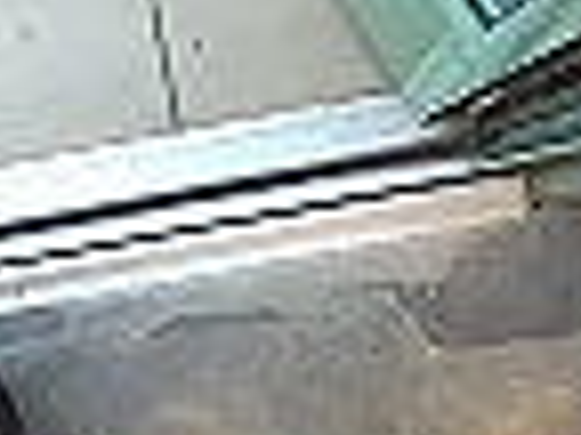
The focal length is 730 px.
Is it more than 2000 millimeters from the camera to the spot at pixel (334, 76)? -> no
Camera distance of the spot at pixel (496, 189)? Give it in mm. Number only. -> 1032
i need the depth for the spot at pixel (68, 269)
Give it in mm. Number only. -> 993
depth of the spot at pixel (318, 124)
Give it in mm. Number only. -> 1018
